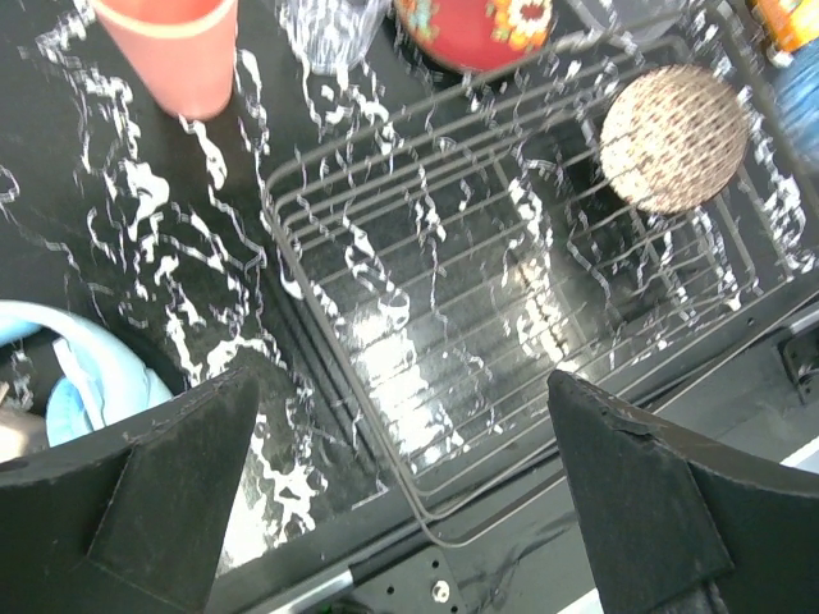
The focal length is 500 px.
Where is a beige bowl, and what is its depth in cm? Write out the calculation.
Pixel: (675, 128)
Edges: (615, 99), (728, 180)
Apparent size = sqrt((728 - 615)**2 + (180 - 99)**2) = 139 px
True size ~ 11.3 cm
Distance from the camera = focal length * true size / apparent size = 500 * 11.3 / 139 = 40.6 cm
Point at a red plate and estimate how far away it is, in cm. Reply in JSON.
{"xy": [470, 35], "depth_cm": 45.4}
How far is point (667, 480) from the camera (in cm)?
8.4
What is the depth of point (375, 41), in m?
0.44
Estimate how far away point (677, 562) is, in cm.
8.0
